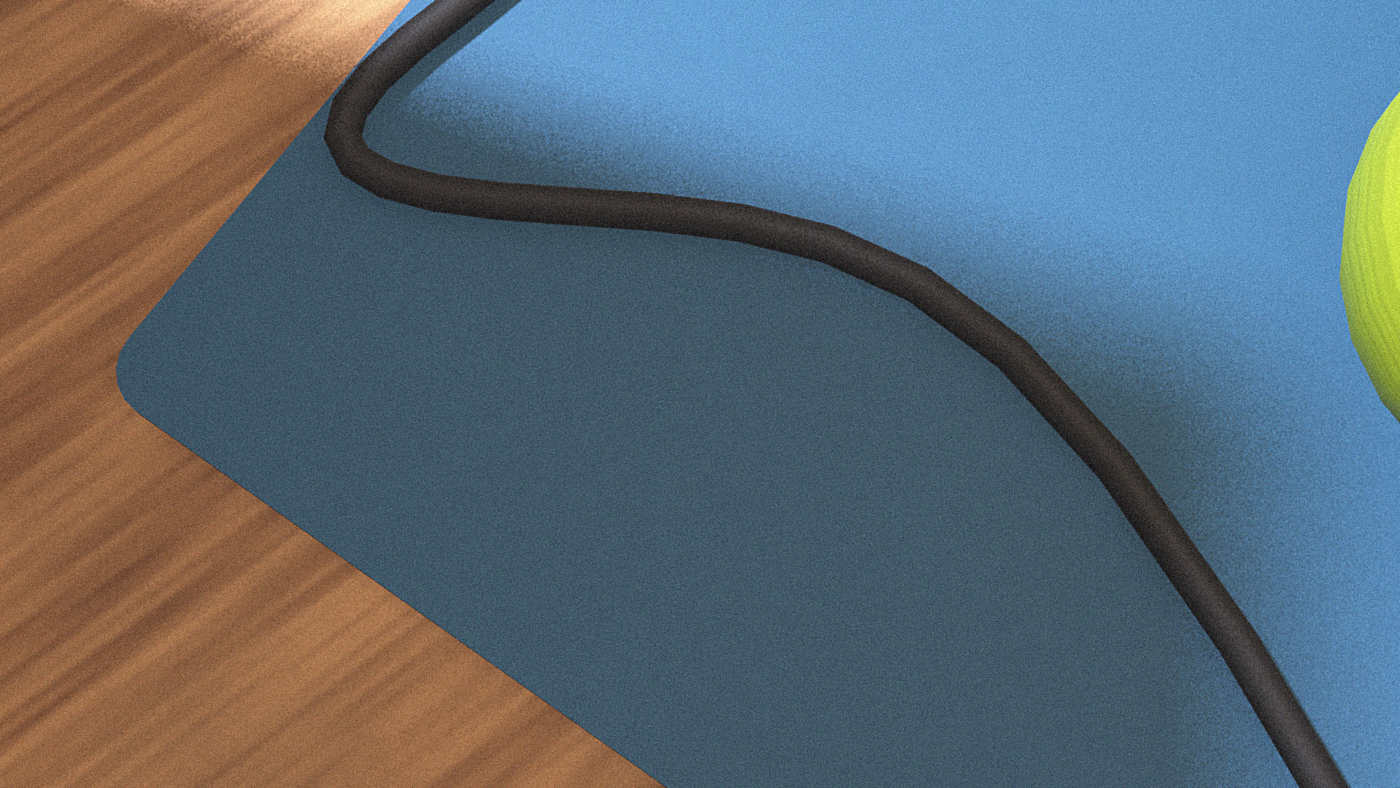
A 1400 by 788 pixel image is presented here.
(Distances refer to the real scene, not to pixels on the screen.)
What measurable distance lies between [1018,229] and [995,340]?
0.074 ft

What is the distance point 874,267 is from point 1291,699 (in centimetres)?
9.0

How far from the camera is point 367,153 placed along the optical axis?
329mm

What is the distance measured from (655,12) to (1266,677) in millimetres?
145

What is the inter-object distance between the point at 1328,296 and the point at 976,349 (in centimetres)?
5.8

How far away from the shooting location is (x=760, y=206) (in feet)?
1.091

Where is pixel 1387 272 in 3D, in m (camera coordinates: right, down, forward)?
(0.094, -0.017, 0.282)

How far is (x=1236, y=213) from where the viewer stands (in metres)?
0.333

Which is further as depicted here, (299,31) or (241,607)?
(299,31)

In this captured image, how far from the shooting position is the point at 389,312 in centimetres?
32.6

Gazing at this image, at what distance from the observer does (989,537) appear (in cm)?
31.6

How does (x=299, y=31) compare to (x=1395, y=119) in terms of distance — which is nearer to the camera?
(x=1395, y=119)

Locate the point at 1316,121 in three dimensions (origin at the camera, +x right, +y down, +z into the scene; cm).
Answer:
(10.1, -4.5, 33.8)

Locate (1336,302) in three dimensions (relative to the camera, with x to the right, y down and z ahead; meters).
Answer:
(0.101, -0.015, 0.328)

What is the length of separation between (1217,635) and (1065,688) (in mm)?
24

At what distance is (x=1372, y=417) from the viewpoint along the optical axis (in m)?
0.322

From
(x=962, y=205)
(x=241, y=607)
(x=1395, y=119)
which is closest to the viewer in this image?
(x=1395, y=119)

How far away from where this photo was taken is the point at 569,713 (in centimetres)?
30.7

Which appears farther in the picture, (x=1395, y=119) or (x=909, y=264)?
(x=909, y=264)

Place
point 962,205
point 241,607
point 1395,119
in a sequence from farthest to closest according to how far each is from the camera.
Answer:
point 962,205, point 241,607, point 1395,119

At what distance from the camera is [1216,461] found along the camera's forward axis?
320 millimetres

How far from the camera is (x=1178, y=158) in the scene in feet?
1.102
